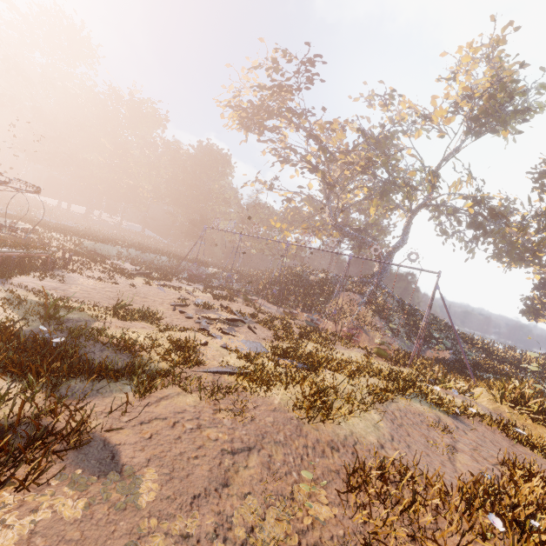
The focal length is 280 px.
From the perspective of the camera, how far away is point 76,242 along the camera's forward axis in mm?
26722

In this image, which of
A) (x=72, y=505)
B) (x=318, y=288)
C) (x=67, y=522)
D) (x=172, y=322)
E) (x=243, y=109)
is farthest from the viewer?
(x=243, y=109)

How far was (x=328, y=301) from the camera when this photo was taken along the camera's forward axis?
29.2m

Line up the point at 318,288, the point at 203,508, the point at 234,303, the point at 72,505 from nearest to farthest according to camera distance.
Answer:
the point at 72,505 → the point at 203,508 → the point at 234,303 → the point at 318,288

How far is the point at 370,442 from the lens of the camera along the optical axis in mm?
6548

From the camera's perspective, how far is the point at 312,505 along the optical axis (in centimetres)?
451

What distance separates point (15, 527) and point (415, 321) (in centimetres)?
3030

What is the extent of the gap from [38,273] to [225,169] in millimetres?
62095

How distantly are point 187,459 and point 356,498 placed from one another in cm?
298

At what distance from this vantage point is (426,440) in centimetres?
741

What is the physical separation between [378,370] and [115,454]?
9762 millimetres

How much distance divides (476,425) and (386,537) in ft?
23.6

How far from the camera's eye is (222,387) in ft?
23.5

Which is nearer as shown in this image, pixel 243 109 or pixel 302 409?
pixel 302 409

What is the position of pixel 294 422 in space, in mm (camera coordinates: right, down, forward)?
(475, 3372, 6233)

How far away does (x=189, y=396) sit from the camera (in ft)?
20.8

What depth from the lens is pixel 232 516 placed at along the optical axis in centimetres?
385

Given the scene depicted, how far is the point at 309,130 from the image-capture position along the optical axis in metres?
29.7

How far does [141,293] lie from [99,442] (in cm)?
1217

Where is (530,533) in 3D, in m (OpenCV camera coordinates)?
(4.02, 4.07, 4.33)

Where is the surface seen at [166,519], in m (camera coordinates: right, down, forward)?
(-1.32, 3.05, 3.42)

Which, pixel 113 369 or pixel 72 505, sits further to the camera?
pixel 113 369
